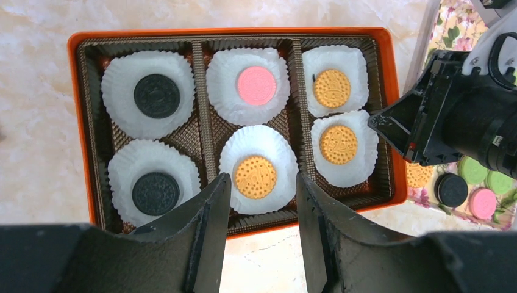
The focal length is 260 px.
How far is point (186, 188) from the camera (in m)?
0.276
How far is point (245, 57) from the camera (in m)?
0.295
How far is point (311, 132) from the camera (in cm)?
32.0
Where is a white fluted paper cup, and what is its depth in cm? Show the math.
Pixel: (146, 158)
Endpoints: (112, 198), (185, 155)
Span in the image = sqrt((185 - 112)^2 + (198 - 155)^2) = 85 px
True span ≈ 8.2 cm
Depth = focal length * true span / span in the image = 260 * 8.2 / 85 = 25.1 cm
